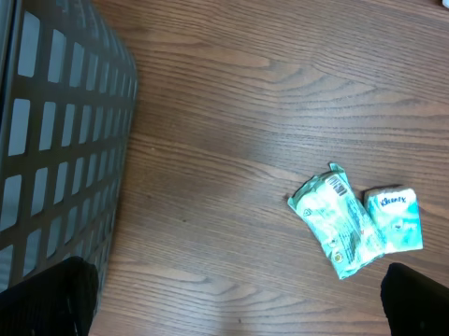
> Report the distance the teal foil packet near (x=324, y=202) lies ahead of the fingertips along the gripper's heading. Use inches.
Around 9 inches forward.
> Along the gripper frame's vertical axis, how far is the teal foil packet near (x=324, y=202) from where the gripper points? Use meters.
You'd move 0.12 meters down.
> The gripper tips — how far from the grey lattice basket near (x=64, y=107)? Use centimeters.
14 centimeters, roughly.
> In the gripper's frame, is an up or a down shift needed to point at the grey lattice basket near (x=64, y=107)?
It's up in the gripper's frame.
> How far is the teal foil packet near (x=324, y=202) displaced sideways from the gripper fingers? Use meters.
Estimate: 0.10 meters to the right.
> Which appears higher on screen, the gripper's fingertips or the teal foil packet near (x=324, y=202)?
The teal foil packet near (x=324, y=202) is higher in the 2D image.
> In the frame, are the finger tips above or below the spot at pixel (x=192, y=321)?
In the frame, the finger tips are above the spot at pixel (x=192, y=321).
